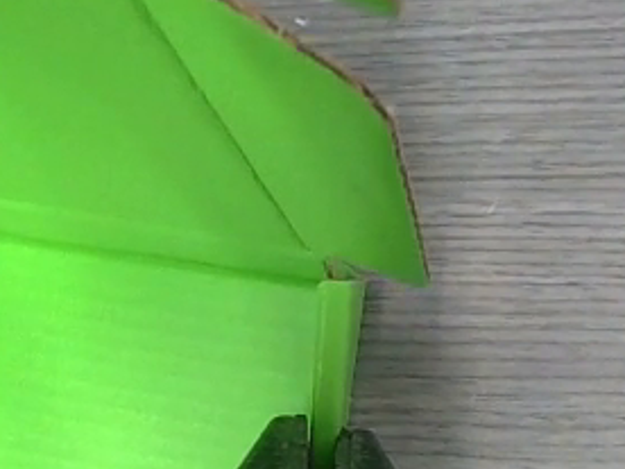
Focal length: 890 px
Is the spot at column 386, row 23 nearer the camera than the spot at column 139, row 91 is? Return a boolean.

false

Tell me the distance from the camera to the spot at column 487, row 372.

0.155 m

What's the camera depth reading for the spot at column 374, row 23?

0.162 m

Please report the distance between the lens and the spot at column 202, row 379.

0.163 m

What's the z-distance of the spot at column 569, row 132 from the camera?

0.154 m

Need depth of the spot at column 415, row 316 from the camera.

0.158 m

